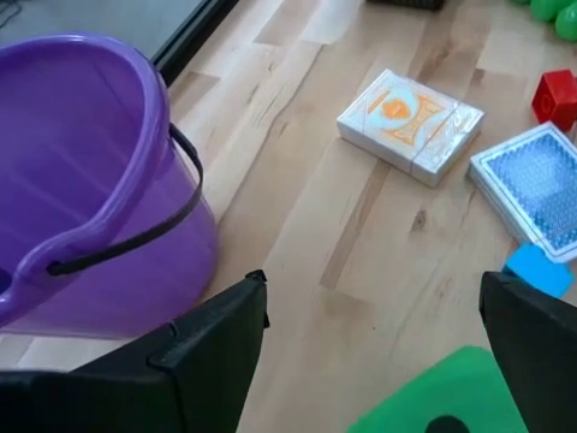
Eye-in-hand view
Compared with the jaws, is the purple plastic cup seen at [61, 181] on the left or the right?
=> left
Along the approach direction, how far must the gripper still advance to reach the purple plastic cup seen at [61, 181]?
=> 16.3 centimeters
